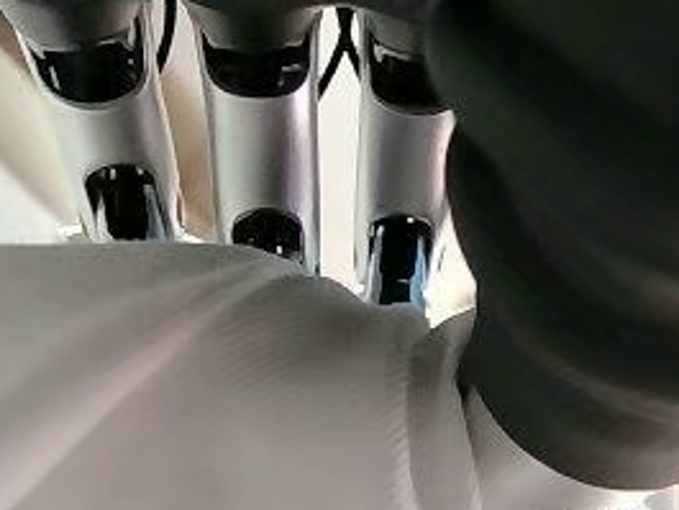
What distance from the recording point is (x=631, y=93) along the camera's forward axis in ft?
0.162

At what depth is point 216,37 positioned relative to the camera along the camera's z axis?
107 mm

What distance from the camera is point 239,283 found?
112mm

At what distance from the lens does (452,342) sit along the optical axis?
0.326 ft

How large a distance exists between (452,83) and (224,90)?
6.0 centimetres

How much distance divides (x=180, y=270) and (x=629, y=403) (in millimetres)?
67

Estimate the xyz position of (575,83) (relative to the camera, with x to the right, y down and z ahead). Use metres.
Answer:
(0.014, -0.010, 0.052)

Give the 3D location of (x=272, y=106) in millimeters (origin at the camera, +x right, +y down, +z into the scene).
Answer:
(-9, -19, 116)

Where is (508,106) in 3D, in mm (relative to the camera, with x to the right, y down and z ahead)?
(11, -9, 55)

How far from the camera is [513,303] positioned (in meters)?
0.066

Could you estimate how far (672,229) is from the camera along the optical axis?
0.051 meters

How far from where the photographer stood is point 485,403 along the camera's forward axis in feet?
0.263

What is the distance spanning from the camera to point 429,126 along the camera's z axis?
107mm

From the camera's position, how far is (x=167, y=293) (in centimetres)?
10.9
